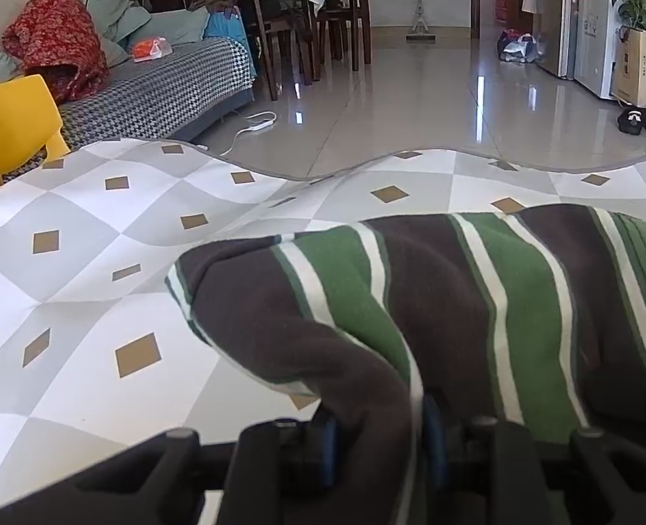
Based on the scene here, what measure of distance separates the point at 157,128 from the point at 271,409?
1.346 m

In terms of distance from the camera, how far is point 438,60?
3.312 m

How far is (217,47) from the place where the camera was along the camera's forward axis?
1.955 metres

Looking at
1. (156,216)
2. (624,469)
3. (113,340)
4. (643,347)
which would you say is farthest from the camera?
(156,216)

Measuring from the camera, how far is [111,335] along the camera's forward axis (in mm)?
458

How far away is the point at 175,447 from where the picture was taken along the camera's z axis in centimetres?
8.6

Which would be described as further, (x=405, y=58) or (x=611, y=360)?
(x=405, y=58)

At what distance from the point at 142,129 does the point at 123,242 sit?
0.796m

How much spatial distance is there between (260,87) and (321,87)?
40.6 centimetres

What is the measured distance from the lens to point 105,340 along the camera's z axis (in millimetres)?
455

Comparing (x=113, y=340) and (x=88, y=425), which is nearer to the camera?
(x=88, y=425)

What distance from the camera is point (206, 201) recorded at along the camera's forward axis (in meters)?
0.867

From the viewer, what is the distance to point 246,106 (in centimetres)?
227.5

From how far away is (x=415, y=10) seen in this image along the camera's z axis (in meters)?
4.330

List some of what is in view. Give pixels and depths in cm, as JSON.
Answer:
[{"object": "striped garment", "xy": [478, 308], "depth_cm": 16.2}, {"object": "checked tablecloth", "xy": [50, 308], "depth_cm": 57.0}, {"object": "yellow chair", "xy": [14, 126], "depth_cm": 83.9}]

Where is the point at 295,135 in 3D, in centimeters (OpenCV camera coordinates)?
(-11.5, -50.2, 187.8)

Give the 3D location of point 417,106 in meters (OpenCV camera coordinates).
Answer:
(0.447, -0.766, 2.248)

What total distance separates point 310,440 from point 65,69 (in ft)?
4.900
